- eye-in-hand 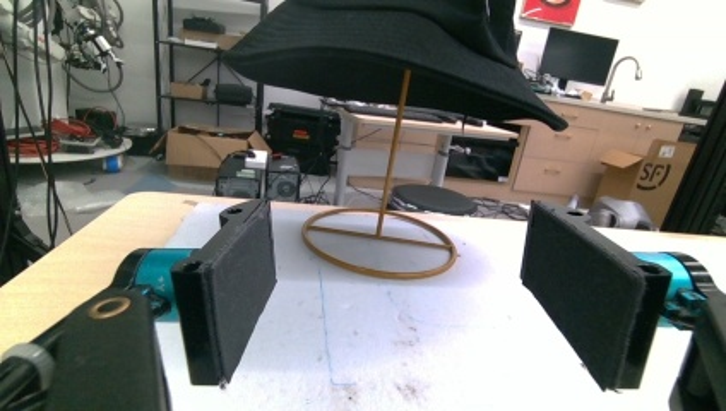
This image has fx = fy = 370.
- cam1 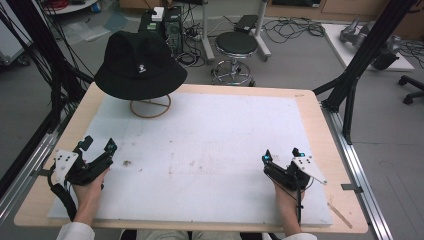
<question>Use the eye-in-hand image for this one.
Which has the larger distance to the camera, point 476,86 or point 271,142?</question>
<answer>That would be point 271,142.</answer>
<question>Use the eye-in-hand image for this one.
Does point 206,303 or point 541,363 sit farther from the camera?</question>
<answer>Point 541,363, it's more distant.</answer>
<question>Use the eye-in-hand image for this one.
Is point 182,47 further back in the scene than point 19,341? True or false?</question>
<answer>true</answer>
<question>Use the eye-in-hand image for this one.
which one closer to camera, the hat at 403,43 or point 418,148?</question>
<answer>The hat at 403,43 is closer.</answer>
